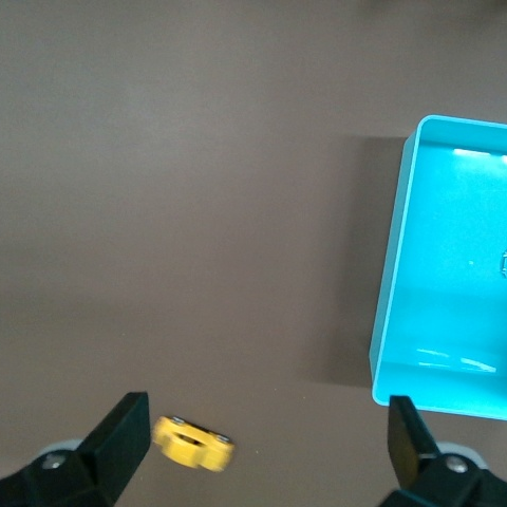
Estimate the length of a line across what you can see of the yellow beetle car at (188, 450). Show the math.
Physical size ≈ 5.7 cm
Edges: (183, 464), (198, 426)
Size in the image = √((198 − 183)² + (464 − 426)²) = 41 px
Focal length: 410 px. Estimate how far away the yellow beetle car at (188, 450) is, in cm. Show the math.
Depth = focal length × physical size / size in the image = 410 × 5.7 / 41 = 57.0 cm
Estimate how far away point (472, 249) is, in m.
0.535
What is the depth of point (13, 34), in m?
0.506
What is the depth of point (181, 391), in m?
0.581
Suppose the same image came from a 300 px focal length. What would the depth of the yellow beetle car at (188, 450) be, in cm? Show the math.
Depth = focal length × physical size / size in the image = 300 × 5.7 / 41 = 41.7 cm
